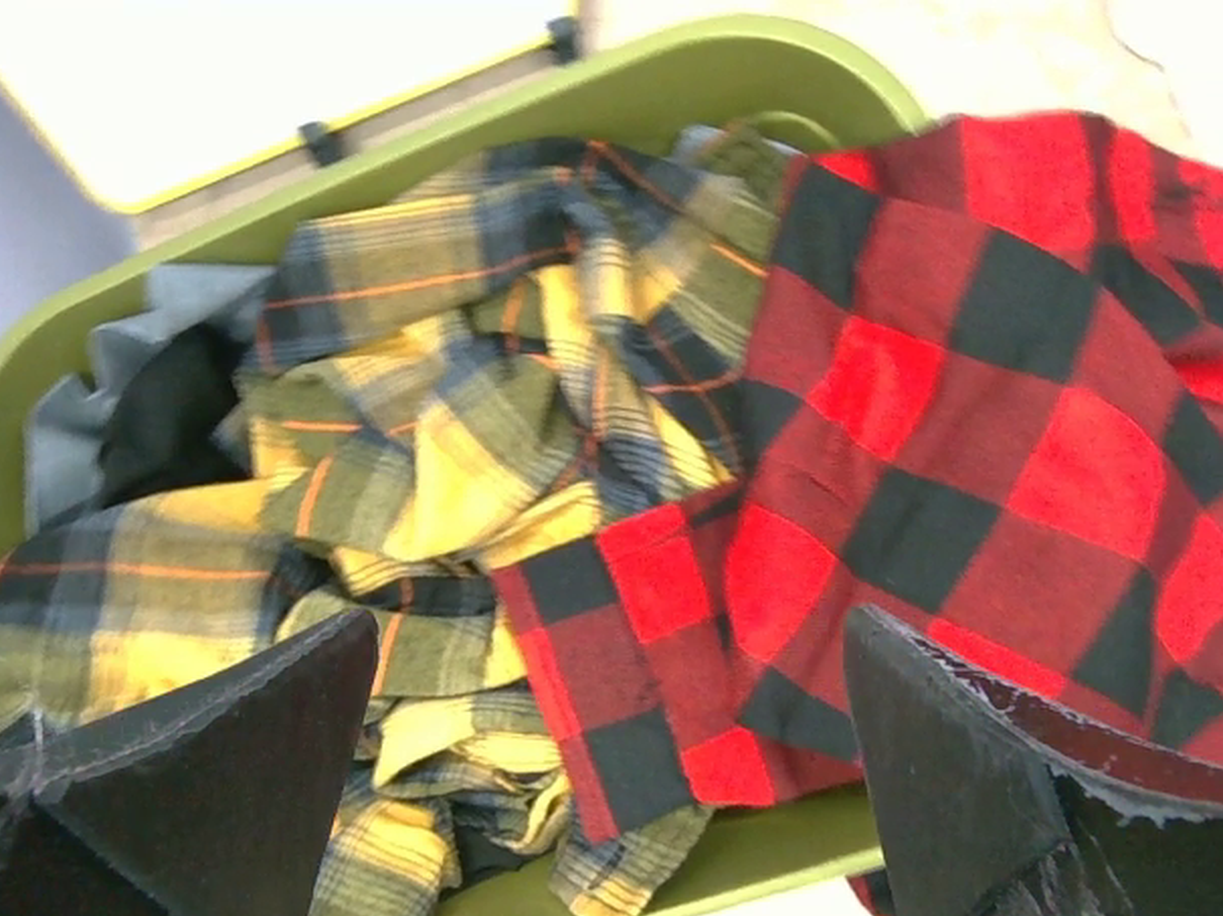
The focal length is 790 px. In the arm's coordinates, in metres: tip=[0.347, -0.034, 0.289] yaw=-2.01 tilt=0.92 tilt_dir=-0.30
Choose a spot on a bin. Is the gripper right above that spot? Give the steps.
Bin: at (813, 92)
Going straight down, the gripper lands at: (687, 592)
Offset right in the picture ≈ 0.044 m
Offset up in the picture ≈ 0.171 m
Picture right, in the arm's axes = (cos(yaw), sin(yaw)) = (cos(-2.01), sin(-2.01)) = (-0.425, -0.905)
Picture up, in the arm's axes = (-sin(yaw), cos(yaw)) = (0.905, -0.425)
Move = offset right × picture right + offset up × picture up = 0.044 × (-0.425, -0.905) + 0.171 × (0.905, -0.425) = (0.136, -0.112) m
Target = tip + move = (0.347, -0.034) + (0.136, -0.112) = (0.483, -0.146) m
Length of the move = √(0.136² + (-0.112)²) = 0.176 m
Lined up (within 0.02 m)? 0.176 ≥ 0.02, so no
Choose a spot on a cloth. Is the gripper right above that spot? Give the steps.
Cloth: at (189, 294)
Going straight down, the gripper lands at: (687, 592)
Offset right in the picture ≈ -0.183 m
Offset up in the picture ≈ 0.108 m
Picture right, in the arm's axes = (cos(yaw), sin(yaw)) = (cos(-2.01), sin(-2.01)) = (-0.425, -0.905)
Picture up, in the arm's axes = (-sin(yaw), cos(yaw)) = (0.905, -0.425)
Move = offset right × picture right + offset up × picture up = -0.183 × (-0.425, -0.905) + 0.108 × (0.905, -0.425) = (0.176, 0.120) m
Target = tip + move = (0.347, -0.034) + (0.176, 0.120) = (0.523, 0.086) m
Length of the move = √(0.176² + 0.120²) = 0.213 m
Lined up (within 0.02 m)? 0.213 ≥ 0.02, so no
